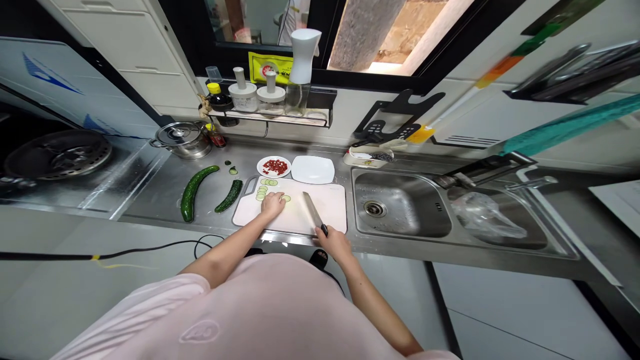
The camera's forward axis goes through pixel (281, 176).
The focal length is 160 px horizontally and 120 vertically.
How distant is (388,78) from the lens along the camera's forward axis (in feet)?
1.664

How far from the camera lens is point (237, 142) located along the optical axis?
31.57 inches

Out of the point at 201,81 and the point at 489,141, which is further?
the point at 489,141

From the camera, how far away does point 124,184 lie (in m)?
0.641

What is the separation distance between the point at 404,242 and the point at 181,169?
2.971 ft

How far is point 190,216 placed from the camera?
0.545m

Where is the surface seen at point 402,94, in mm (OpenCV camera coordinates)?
(325, -292, 427)

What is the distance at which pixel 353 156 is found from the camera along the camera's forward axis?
0.651 m

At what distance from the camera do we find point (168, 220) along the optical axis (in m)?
0.571

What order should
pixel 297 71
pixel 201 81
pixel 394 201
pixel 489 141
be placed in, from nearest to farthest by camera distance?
pixel 297 71 < pixel 201 81 < pixel 489 141 < pixel 394 201

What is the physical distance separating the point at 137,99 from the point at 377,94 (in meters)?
0.780

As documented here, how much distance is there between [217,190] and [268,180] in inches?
8.23

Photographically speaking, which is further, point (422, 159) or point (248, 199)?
point (422, 159)

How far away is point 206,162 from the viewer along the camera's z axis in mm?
806

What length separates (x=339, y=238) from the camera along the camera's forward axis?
42.3 cm

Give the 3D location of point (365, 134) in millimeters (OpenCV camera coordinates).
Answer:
(300, -201, 564)

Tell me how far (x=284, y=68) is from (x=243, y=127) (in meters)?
0.328

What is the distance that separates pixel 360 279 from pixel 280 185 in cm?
41.9

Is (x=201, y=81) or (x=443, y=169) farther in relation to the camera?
(x=443, y=169)

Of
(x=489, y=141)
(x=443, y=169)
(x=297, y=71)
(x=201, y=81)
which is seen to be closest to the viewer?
(x=297, y=71)

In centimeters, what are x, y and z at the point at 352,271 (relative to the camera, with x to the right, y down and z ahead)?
(15.8, 27.8, 35.4)

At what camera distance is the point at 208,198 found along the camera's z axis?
0.618 metres

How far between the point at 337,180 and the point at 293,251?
1003mm
